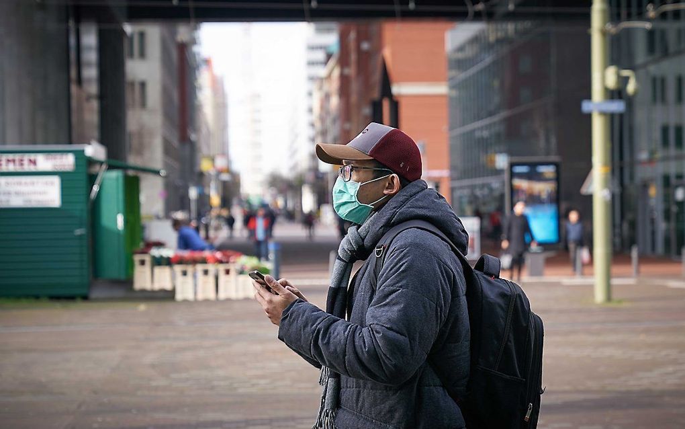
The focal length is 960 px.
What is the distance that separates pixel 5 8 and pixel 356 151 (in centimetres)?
2112

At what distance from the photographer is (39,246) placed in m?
18.4

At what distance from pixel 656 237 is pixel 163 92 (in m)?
43.8

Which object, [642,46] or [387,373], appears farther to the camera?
[642,46]

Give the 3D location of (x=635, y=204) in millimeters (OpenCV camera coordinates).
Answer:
(11001, -391, 36156)

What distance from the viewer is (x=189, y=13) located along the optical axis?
31.0 m

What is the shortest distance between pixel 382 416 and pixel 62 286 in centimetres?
1630

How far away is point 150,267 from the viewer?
61.2 feet

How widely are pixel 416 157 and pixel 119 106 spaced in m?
34.9

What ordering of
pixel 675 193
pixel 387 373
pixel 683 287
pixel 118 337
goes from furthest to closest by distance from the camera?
pixel 675 193, pixel 683 287, pixel 118 337, pixel 387 373

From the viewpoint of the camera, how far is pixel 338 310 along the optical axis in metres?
3.22

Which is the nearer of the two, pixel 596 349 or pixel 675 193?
pixel 596 349

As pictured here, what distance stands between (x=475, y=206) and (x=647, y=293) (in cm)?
3383

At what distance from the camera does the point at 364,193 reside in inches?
128

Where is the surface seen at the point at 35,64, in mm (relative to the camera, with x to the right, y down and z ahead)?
(-7835, -3836, 24625)

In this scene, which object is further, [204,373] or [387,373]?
[204,373]

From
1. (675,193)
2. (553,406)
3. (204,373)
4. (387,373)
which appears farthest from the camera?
(675,193)

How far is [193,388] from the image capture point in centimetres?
922

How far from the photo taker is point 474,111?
5425 cm

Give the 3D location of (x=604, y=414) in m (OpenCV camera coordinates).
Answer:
(2.14, 1.63, 7.88)

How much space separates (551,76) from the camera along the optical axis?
39969 millimetres

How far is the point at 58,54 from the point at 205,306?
41.9ft

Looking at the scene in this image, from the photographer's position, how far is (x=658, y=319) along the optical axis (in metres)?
14.6
